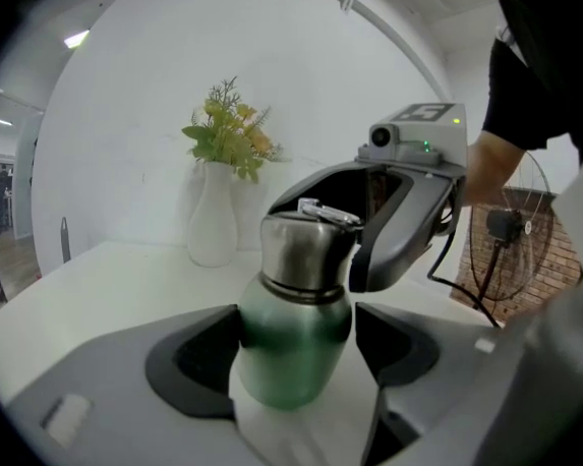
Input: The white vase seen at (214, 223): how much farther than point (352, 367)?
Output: 152 millimetres.
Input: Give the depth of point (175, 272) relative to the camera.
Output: 239 millimetres.
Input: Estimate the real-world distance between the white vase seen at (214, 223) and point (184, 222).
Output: 143 millimetres.
